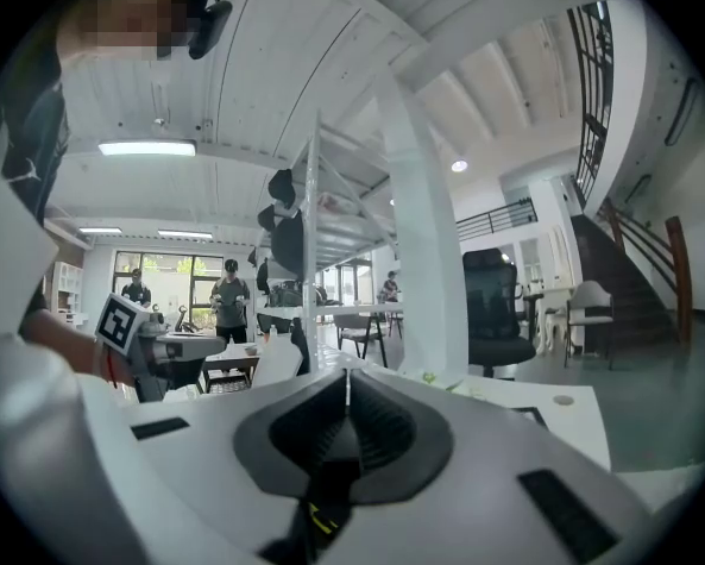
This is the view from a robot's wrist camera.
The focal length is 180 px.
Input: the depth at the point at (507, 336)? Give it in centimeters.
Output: Approx. 106.2 cm.
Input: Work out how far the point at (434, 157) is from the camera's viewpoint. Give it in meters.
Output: Approx. 0.827 m.
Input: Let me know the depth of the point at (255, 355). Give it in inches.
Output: Approx. 49.3 in.
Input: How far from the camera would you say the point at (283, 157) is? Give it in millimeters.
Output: Approx. 1922 mm.
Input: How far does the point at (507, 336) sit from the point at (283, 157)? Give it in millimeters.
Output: Approx. 2973 mm.
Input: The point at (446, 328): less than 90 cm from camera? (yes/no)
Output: Yes.
